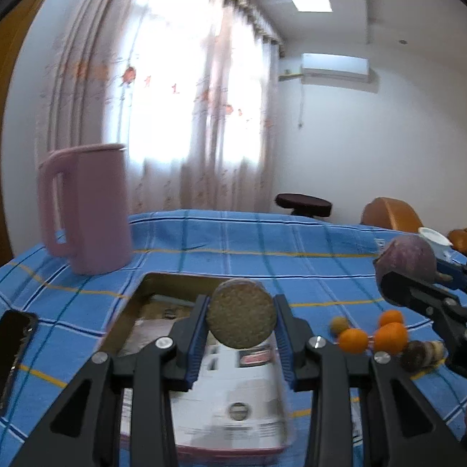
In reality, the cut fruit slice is 3 cm wide.
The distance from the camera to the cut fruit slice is 10 cm.
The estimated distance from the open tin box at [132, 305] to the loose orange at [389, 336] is 29 cm.
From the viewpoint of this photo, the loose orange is 19 cm away.
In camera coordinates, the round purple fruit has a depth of 11 cm.
